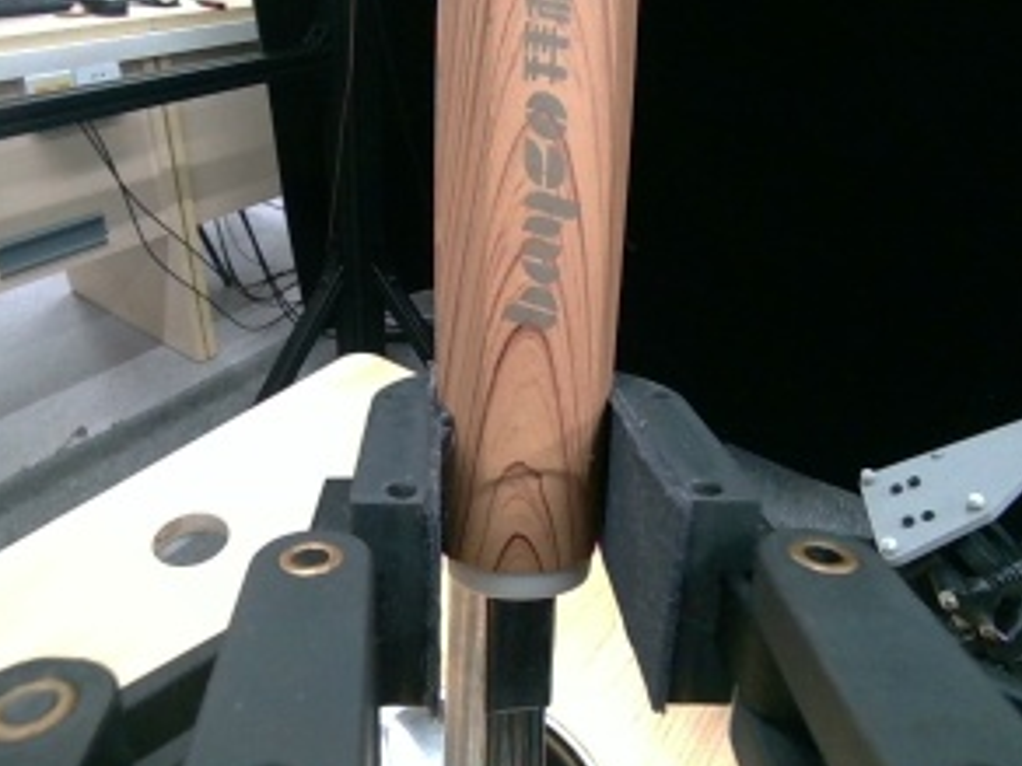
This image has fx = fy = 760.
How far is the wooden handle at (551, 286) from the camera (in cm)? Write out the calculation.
Physical size ≈ 2.2 cm
Edges: (439, 285), (617, 287)
Size in the image = √((617 - 439)² + (287 - 285)²) = 178 px
Depth = focal length × physical size / size in the image = 760 × 2.2 / 178 = 9.4 cm
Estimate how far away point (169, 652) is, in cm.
43.1
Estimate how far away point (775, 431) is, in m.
1.28
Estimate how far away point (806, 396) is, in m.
1.21
